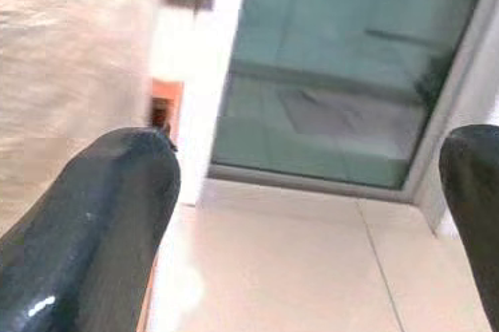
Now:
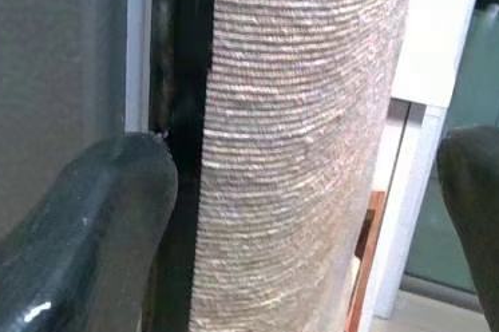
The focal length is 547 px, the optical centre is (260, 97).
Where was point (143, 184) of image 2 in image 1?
on the gripper
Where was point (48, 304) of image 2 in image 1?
on the gripper
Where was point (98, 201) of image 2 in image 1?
on the gripper
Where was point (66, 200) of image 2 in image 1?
on the gripper
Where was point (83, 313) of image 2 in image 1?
on the gripper
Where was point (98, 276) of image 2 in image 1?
on the gripper
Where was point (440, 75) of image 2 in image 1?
out of view
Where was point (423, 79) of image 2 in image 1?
out of view
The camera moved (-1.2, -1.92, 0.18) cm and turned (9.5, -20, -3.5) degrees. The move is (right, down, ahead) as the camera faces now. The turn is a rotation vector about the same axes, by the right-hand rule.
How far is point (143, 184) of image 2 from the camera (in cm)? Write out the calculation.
In image 1: it moves with the camera, so can't triangulate
Depth: about 8.2 cm
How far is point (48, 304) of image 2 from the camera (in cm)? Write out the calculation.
In image 1: it moves with the camera, so can't triangulate
Depth: about 5.7 cm
